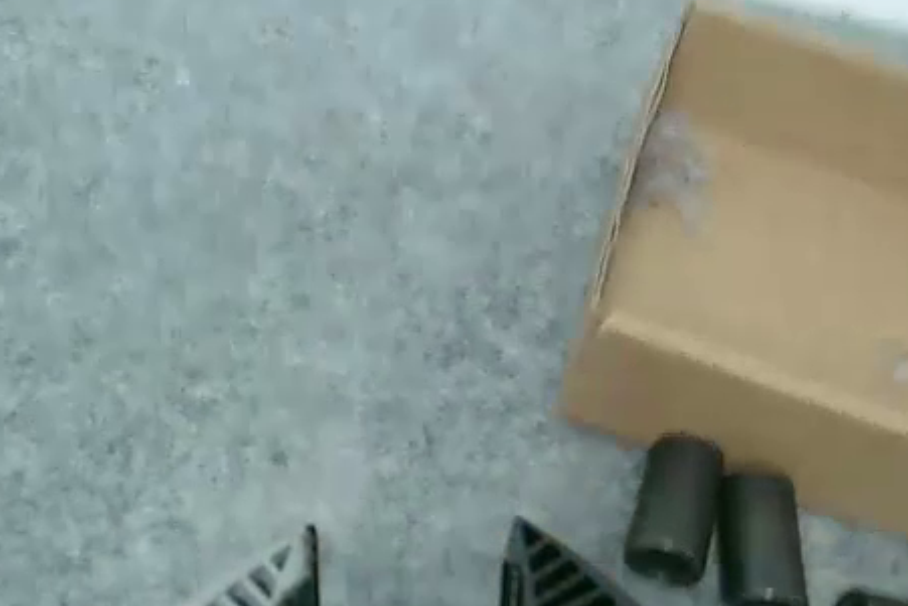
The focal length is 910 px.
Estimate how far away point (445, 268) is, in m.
0.24
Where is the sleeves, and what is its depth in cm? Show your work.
Pixel: (723, 524)
Endpoints: (720, 551), (800, 545)
Apparent size = √((800 − 720)² + (551 − 545)²) = 80 px
Real size ≈ 1.7 cm
Distance = focal length × real size / apparent size = 910 × 1.7 / 80 = 19.3 cm
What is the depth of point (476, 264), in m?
0.24
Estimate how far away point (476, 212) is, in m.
0.25
